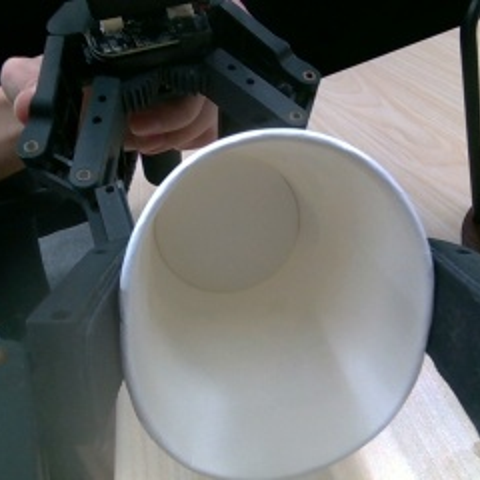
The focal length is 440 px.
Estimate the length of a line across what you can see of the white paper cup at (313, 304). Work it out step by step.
Real span ≈ 6.1 cm
Opposite edges: (121, 304), (431, 304)
Apparent span = 431 - 121 = 310 px
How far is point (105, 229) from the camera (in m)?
0.138
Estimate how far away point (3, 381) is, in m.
0.059
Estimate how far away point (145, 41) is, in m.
0.170
